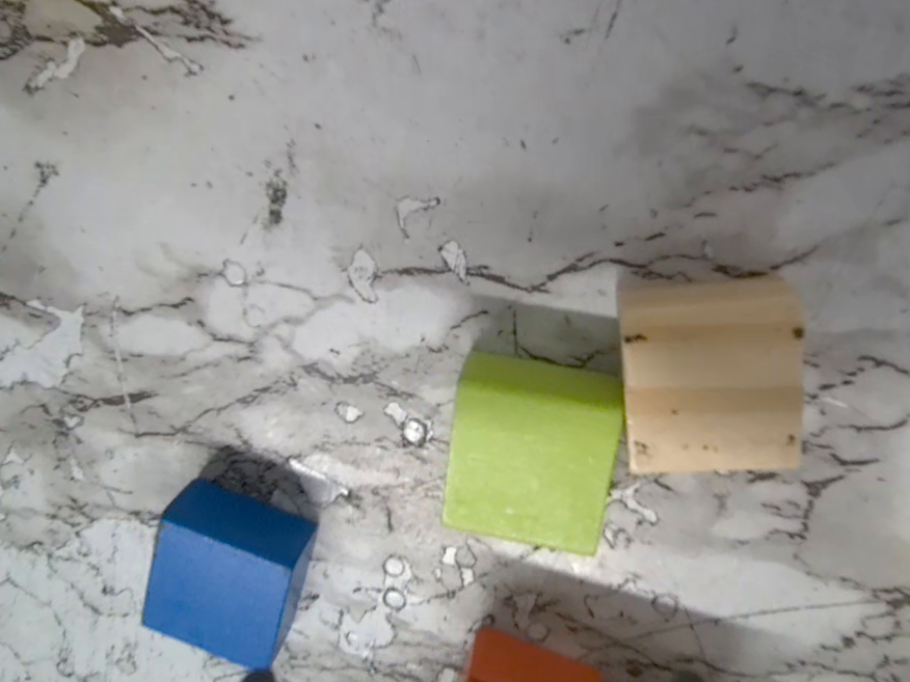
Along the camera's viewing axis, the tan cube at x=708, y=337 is 12 centimeters out.
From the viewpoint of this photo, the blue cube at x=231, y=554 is 14 centimeters away.
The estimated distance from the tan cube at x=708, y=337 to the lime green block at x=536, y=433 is 3 centimeters.
